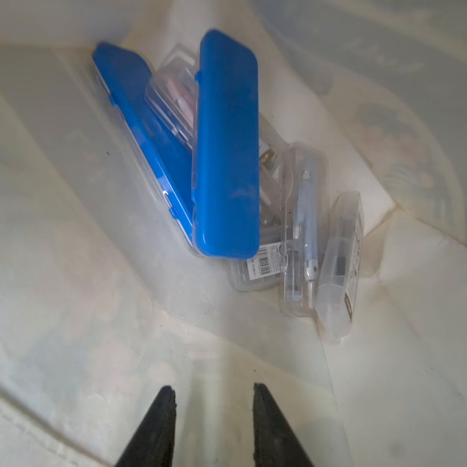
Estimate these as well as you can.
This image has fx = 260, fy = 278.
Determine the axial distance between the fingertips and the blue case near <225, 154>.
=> About 13.6 centimetres.
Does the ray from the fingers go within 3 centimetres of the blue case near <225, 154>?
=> No.
